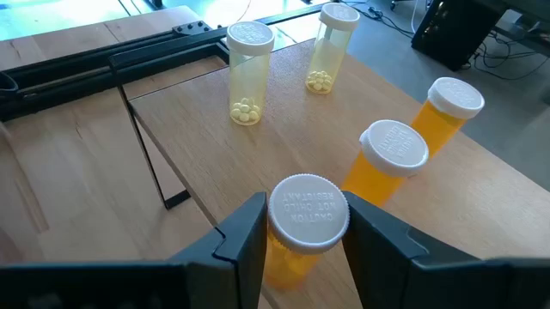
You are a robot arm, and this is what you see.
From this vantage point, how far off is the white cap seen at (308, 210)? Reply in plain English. Estimated at 8.9 cm.
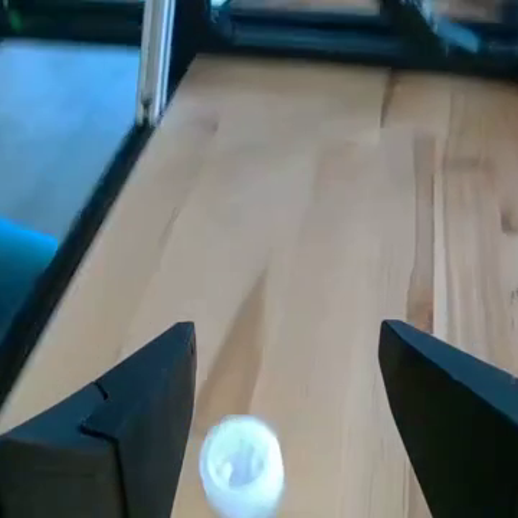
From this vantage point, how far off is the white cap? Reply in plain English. Estimated at 17.5 cm.
